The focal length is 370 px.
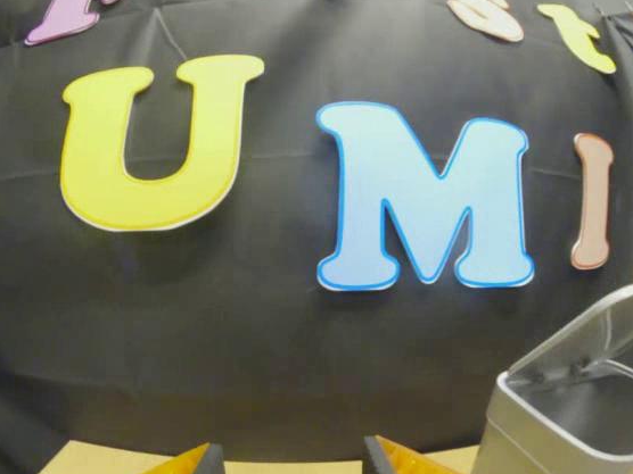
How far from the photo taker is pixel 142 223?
1.644ft

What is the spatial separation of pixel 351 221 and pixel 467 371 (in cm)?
36.3

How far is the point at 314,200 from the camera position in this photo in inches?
21.32

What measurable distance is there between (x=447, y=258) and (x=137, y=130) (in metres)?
0.549

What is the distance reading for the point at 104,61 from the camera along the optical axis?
1.663 feet

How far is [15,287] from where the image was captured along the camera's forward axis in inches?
18.53

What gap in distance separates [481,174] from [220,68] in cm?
47.3

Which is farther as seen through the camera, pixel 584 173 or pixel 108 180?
pixel 584 173

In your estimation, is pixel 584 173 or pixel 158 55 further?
pixel 584 173

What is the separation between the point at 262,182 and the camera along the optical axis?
533 mm

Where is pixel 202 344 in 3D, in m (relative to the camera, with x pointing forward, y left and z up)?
(0.513, 0.175, -0.185)

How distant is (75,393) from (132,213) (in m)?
0.380

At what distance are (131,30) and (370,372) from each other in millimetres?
817

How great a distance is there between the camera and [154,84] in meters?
0.518

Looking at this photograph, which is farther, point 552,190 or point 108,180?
point 552,190

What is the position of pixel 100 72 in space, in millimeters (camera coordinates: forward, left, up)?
(504, 367, 352)

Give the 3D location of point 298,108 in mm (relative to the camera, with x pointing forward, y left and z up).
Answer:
(545, 24, 233)

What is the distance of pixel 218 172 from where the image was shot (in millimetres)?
520

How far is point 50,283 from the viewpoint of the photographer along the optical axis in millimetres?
482

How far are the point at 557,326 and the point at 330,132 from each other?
59.4 cm

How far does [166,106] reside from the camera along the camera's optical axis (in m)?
0.520
